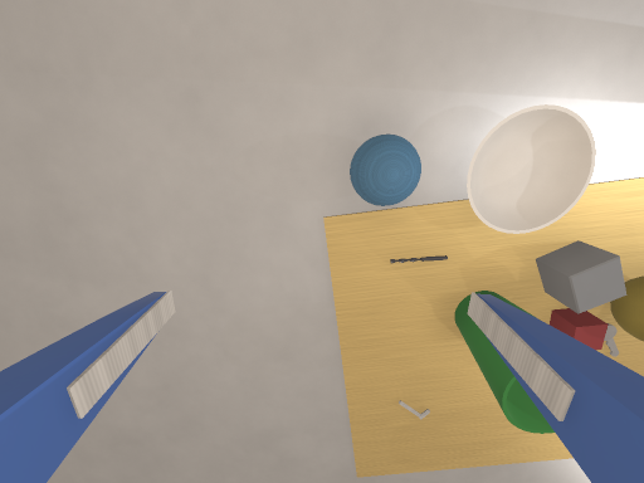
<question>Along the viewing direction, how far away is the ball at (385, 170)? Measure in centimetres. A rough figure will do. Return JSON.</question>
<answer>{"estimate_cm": 20}</answer>
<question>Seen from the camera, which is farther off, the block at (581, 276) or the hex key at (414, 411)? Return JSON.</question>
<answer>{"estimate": "hex key"}</answer>
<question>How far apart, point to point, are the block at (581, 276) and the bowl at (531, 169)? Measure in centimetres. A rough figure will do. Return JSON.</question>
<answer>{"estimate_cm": 10}</answer>
